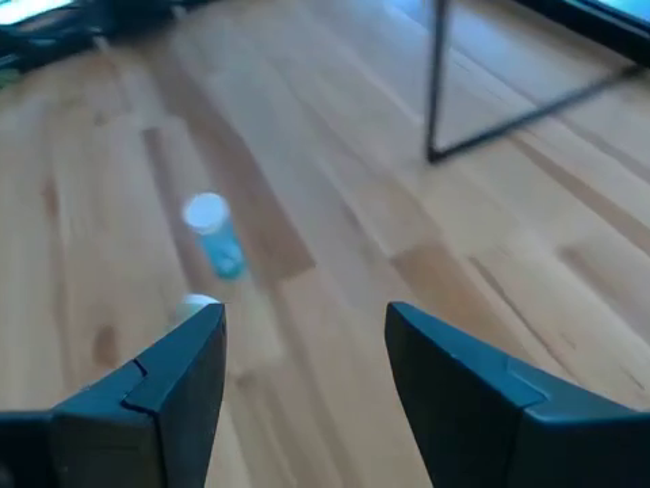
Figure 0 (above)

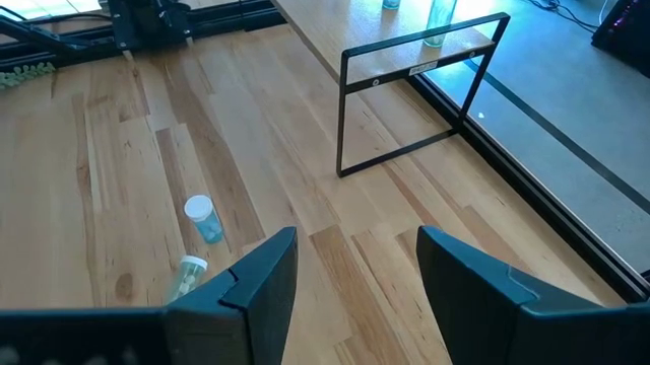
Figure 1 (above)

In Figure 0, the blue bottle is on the left.
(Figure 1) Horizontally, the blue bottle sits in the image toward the left.
